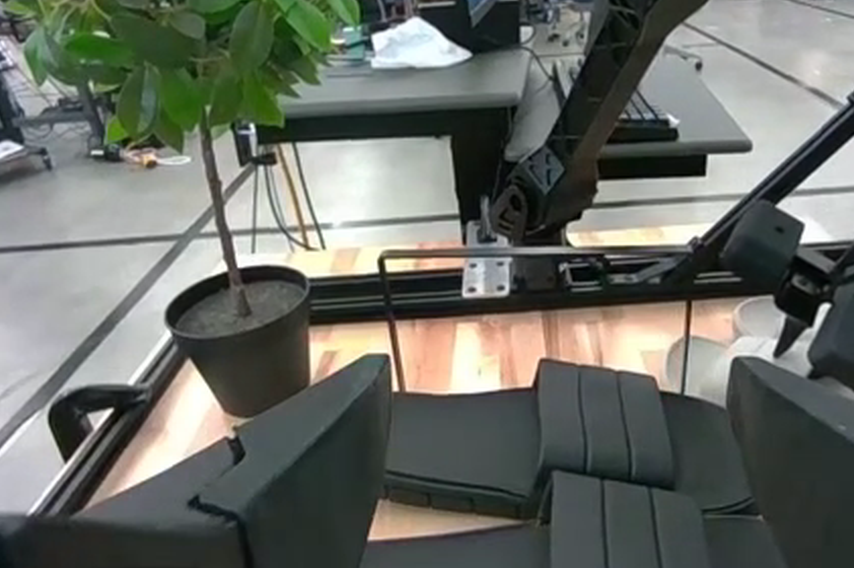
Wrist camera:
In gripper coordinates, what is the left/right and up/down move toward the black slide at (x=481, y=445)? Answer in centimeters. Move 2.5 centimeters left and 19.8 centimeters down.
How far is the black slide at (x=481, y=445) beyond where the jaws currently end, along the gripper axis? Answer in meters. Estimated 0.266 meters.
